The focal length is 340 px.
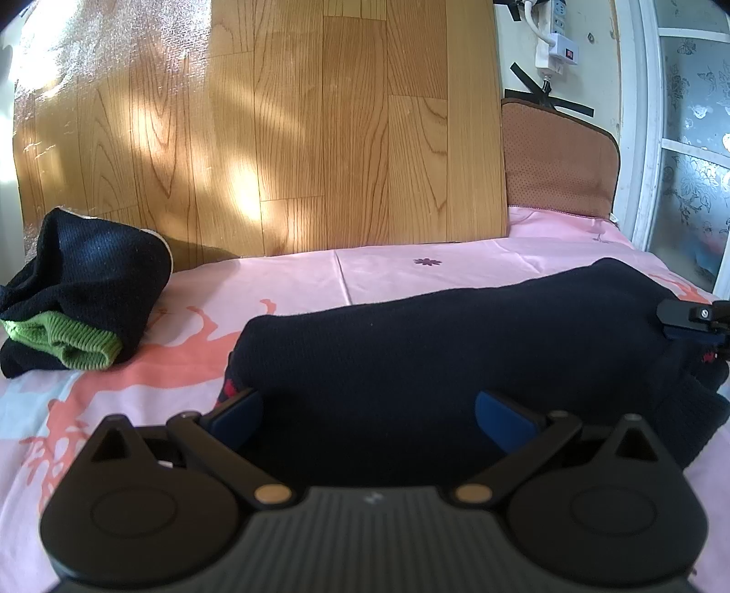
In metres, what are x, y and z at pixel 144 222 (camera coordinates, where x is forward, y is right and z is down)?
(0.379, -0.315, -0.120)

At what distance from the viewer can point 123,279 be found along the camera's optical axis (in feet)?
0.76

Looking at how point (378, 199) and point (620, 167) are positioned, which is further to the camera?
point (620, 167)

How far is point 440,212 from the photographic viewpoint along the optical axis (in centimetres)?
48.3

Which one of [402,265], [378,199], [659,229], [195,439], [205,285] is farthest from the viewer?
[659,229]

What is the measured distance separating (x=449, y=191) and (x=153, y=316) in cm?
41.8

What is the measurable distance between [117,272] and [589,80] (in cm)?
79.6

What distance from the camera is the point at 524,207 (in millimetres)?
514

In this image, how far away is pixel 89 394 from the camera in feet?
0.56

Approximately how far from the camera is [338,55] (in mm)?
349

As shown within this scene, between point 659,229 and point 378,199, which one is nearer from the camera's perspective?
point 378,199

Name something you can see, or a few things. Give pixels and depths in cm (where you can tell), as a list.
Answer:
- wood-grain board (297, 127): 38.5 cm
- pink bedsheet (283, 283): 35.1 cm
- power strip (556, 36)
- dark navy garment (434, 337)
- green cuff (85, 339): 18.0 cm
- brown cushion (556, 159): 49.3 cm

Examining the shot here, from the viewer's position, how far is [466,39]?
1.212 ft

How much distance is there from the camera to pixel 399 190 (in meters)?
0.46

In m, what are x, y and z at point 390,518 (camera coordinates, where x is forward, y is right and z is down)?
(0.052, 0.003, 0.037)

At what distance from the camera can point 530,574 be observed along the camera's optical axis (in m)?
0.04

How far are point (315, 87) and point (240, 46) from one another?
120 millimetres

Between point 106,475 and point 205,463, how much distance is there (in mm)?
26
